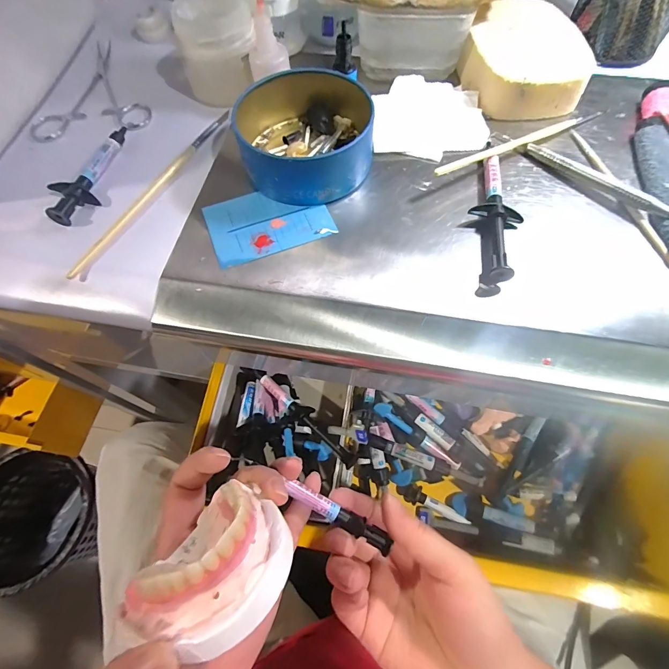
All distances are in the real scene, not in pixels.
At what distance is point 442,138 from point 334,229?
124 millimetres

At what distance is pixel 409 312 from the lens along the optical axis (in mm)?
219

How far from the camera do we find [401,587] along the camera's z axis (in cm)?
23.1

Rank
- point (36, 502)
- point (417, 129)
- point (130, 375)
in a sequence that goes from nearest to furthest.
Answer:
point (417, 129), point (130, 375), point (36, 502)

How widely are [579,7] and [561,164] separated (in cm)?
19.5

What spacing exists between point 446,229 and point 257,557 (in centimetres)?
22.3

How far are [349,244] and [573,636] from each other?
42.5cm

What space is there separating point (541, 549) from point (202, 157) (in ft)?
1.390

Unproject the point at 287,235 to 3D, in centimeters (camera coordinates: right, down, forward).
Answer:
(-3.2, -6.8, 24.7)

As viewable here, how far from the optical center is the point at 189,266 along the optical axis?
23.9 cm

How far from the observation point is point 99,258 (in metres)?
0.243

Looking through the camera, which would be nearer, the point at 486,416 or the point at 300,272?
the point at 300,272

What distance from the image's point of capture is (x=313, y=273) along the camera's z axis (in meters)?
0.233

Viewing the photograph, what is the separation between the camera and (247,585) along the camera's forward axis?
0.488 feet

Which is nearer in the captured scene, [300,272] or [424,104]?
[300,272]

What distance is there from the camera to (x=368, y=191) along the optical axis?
26.3cm

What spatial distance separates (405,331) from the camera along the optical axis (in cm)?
21.7

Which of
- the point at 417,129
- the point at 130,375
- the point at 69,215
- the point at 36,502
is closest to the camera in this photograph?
the point at 69,215

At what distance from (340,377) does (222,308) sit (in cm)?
18.9

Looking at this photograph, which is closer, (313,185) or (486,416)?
(313,185)

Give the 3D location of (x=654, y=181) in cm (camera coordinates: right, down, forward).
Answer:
(22.0, -10.5, 24.8)

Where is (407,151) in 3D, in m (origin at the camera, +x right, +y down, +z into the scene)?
(0.056, -0.141, 0.278)

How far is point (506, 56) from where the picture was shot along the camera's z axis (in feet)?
0.916
